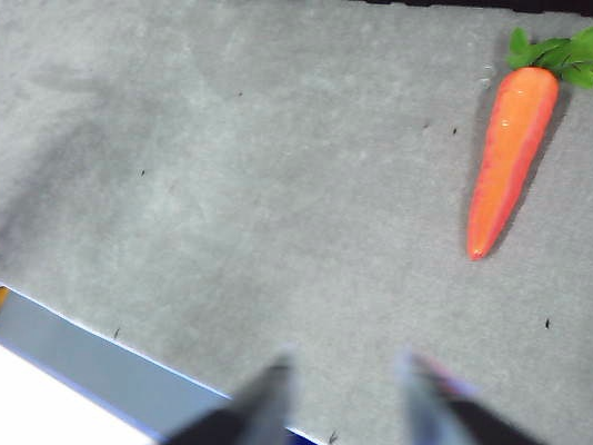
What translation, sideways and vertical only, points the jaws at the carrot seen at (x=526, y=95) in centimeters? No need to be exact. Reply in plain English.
Needs 12 cm to the right and 6 cm up to point at the carrot seen at (x=526, y=95).
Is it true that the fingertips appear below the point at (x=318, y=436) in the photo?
No.
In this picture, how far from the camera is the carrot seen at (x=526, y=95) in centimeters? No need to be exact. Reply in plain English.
It's 34 cm away.
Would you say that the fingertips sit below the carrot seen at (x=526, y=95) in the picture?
Yes.
